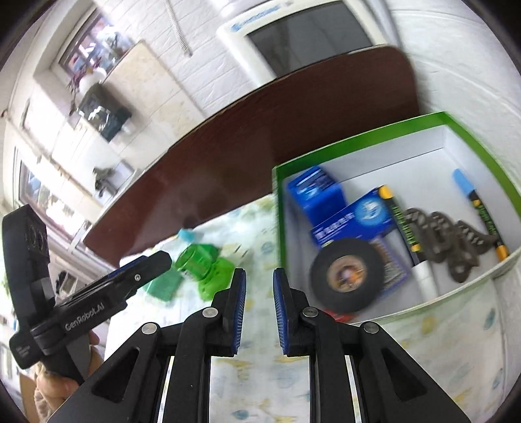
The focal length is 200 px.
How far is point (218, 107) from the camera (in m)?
0.674
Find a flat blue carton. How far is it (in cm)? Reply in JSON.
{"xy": [358, 215], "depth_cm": 21.2}
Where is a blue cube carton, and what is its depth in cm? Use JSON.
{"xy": [314, 192], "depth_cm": 21.8}
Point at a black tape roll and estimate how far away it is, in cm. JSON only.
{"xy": [345, 273], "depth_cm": 16.7}
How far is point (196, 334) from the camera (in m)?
0.065
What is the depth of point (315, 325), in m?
0.070
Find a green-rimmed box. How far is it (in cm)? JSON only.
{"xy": [281, 211], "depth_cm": 22.7}
